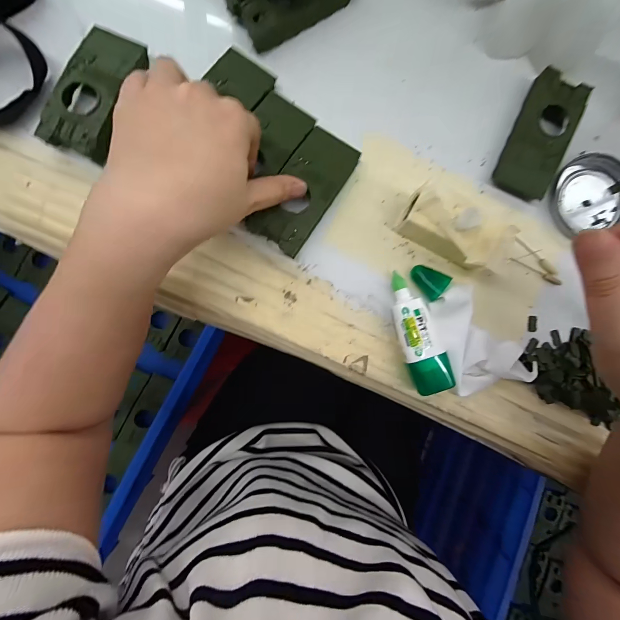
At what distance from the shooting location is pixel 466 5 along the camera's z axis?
0.27 m

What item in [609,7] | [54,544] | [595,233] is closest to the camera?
[595,233]

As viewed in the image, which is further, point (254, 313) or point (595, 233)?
point (254, 313)

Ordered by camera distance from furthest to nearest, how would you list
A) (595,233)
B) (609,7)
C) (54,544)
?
(609,7) → (54,544) → (595,233)

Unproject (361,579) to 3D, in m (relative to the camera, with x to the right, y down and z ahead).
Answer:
(0.034, 0.176, 0.190)

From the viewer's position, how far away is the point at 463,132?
0.26 meters

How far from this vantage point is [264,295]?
0.814 feet

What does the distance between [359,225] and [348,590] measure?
260 mm

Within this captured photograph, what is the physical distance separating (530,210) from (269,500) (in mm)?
334

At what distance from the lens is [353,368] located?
0.809 ft

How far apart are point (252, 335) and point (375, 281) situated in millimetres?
116

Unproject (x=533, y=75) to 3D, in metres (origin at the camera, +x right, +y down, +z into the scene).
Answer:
(0.201, -0.211, 0.258)

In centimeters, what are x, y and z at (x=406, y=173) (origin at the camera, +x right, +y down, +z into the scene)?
(8.6, -12.1, 25.6)

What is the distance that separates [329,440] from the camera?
39.4cm

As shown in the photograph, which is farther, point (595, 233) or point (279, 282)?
point (279, 282)

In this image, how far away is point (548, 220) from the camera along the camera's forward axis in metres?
0.26

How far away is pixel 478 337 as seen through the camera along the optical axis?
0.23 m

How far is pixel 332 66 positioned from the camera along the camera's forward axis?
0.26m

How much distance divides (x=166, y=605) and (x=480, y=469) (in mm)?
726

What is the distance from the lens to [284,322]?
9.77 inches

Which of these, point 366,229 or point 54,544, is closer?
point 54,544

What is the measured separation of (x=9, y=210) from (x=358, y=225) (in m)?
0.29

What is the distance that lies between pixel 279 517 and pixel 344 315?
156 mm
